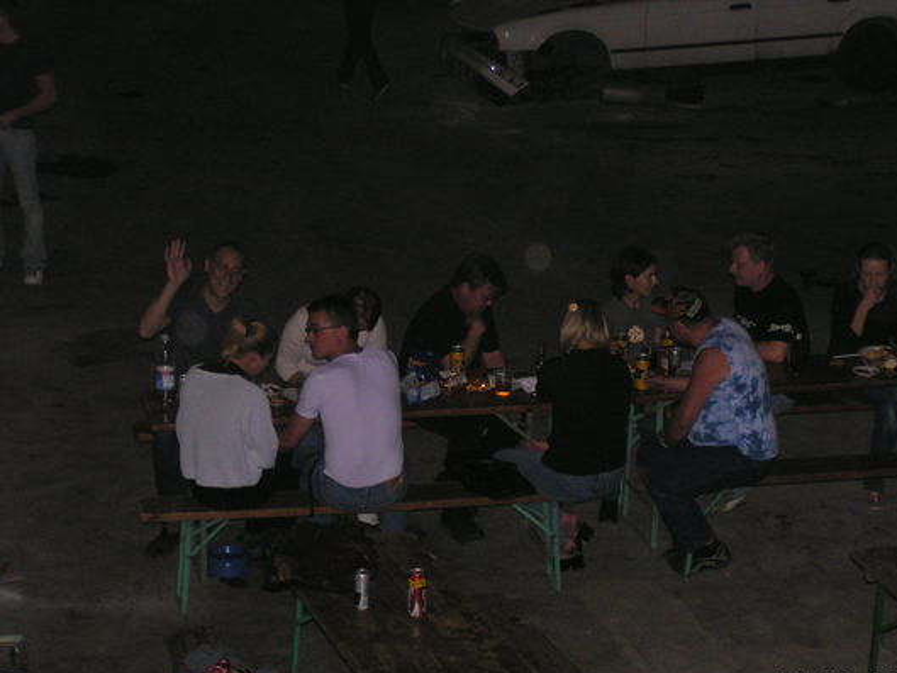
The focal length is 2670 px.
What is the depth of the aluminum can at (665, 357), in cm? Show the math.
Endpoints: (665, 339), (667, 375)
Physical size ≈ 18.1 cm
Apparent size = √((667 - 665)² + (375 - 339)²) = 36 px
Distance = focal length · physical size / apparent size = 2670 · 18.1 / 36 = 1342.4 cm
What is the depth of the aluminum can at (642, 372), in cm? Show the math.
Endpoints: (642, 353), (641, 391)
Physical size ≈ 18.9 cm
Apparent size = √((642 - 641)² + (391 - 353)²) = 38 px
Distance = focal length · physical size / apparent size = 2670 · 18.9 / 38 = 1328.0 cm
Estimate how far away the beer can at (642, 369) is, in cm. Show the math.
Endpoints: (642, 352), (640, 391)
Physical size ≈ 19.4 cm
Apparent size = √((642 - 640)² + (391 - 352)²) = 39 px
Distance = focal length · physical size / apparent size = 2670 · 19.4 / 39 = 1328.2 cm
